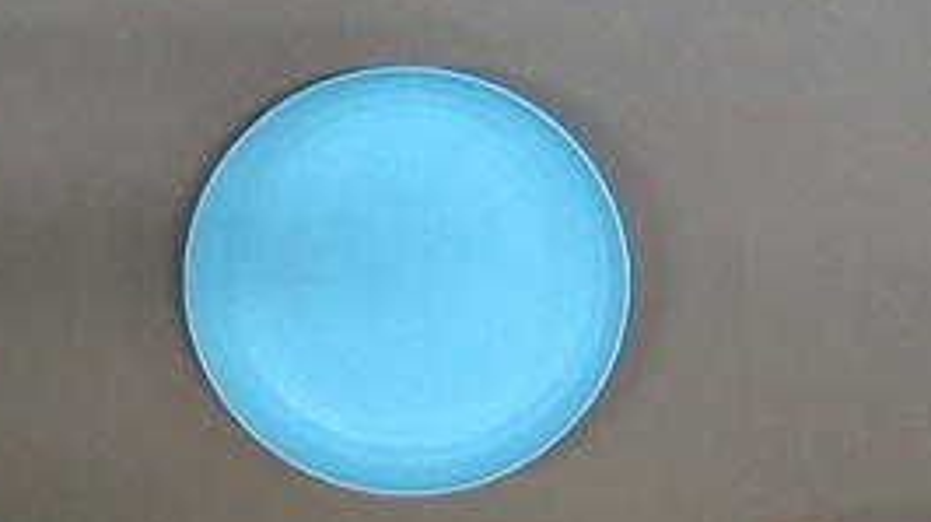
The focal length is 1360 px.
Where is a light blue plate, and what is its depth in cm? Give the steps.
Pixel: (407, 257)
Endpoints: (187, 282), (628, 282)
Apparent span = 628 - 187 = 441 px
Actual span ≈ 20.0 cm
Distance from the camera = focal length × actual span / apparent span = 1360 × 20.0 / 441 = 61.7 cm
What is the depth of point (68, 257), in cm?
62.5
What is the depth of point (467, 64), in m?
0.610
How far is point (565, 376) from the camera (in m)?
0.624
